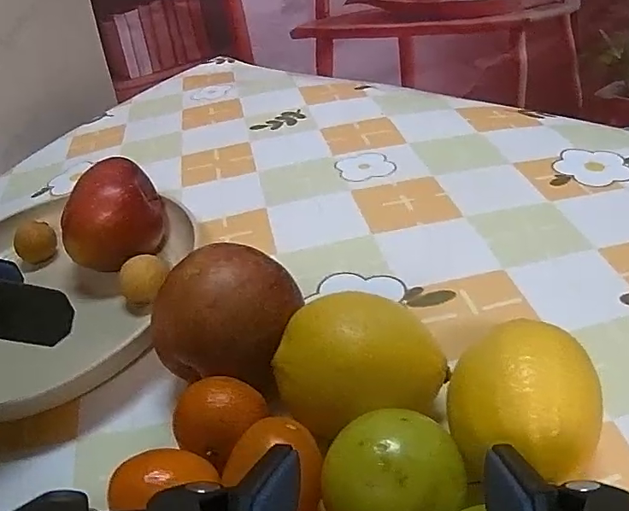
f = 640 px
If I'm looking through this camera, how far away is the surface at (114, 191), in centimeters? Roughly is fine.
33 cm

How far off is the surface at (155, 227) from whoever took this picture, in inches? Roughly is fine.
14 in

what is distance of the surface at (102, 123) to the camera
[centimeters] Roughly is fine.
59 cm

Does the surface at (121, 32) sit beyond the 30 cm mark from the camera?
yes

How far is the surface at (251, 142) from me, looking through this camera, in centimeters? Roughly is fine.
49 cm

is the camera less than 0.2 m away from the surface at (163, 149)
no

